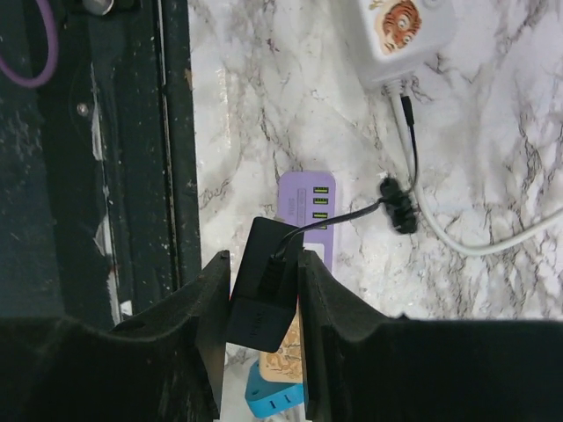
> Is the point at 293,301 further away from the camera than the point at 285,31?
no
> Tell me if the point at 466,281 is beyond 56 centimeters from the camera.
no
> please estimate depth for the point at 425,107
Give it in cm. Reply in plain English.
Depth: 30.4 centimeters.
> camera to the point at 229,160 distance pls
Give it in cm. Reply in plain English.
I'd say 32.8 centimeters.
> Can you measure the point at 466,281 to the point at 448,79? Give it in cm. Reply in plain English.
Somewhere around 18.6 centimeters.
